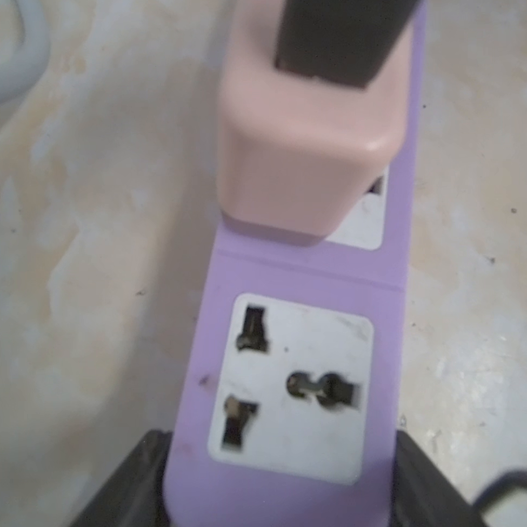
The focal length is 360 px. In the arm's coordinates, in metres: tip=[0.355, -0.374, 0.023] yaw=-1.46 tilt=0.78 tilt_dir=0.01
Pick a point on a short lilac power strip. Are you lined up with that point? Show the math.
Short lilac power strip: at (225, 500)
Spot straight below the gripper: (258, 427)
Error right in the picture ~ -0.008 m
Error up in the picture ~ -0.008 m
Picture right, in the arm's axes = (cos(yaw), sin(yaw)) = (cos(-1.46), sin(-1.46)) = (0.111, -0.994)
Picture up, in the arm's axes = (-sin(yaw), cos(yaw)) = (0.994, 0.111)
Move = error right * picture right + error up * picture up = -0.008 * (0.111, -0.994) + (-0.008) * (0.994, 0.111) = (-0.009, 0.007) m
Goal = tip + move = (0.355, -0.374) + (-0.009, 0.007) = (0.346, -0.367) m
Distance to move = sqrt((-0.009)**2 + 0.007**2) = 0.011 m
Lined up (within 0.02 m)? 0.011 < 0.02, so yes
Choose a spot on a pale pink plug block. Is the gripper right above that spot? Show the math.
Pale pink plug block: at (311, 137)
Spot straight below the gripper: (258, 427)
Error right in the picture ~ 0.003 m
Error up in the picture ~ 0.048 m
Picture right, in the arm's axes = (cos(yaw), sin(yaw)) = (cos(-1.46), sin(-1.46)) = (0.111, -0.994)
Picture up, in the arm's axes = (-sin(yaw), cos(yaw)) = (0.994, 0.111)
Move = error right * picture right + error up * picture up = 0.003 * (0.111, -0.994) + 0.048 * (0.994, 0.111) = (0.048, 0.002) m
Goal = tip + move = (0.355, -0.374) + (0.048, 0.002) = (0.403, -0.372) m
Distance to move = sqrt(0.048**2 + 0.002**2) = 0.048 m
Lined up (within 0.02 m)? 0.048 >= 0.02, so no
